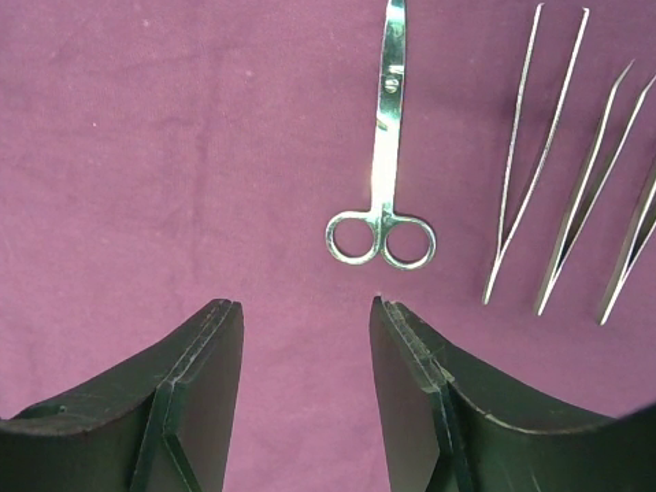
[INFO] pixel 623,372 distance to camera (centimetres): 27.2
[INFO] measured depth of pixel 95,178 (centimetres): 27.5
[INFO] depth at pixel 63,381 (centimetres): 34.9
[INFO] direct distance pixel 301,180–pixel 623,372 (centimetres): 18.5
[INFO] pixel 500,222 distance to camera (centimetres): 24.5
[INFO] range to pixel 212,132 (centimetres): 25.3
[INFO] Distance (pixel 212,132, pixel 63,381) (centimetres): 21.0
[INFO] pixel 260,103 depth (from camera) (centimetres): 24.3
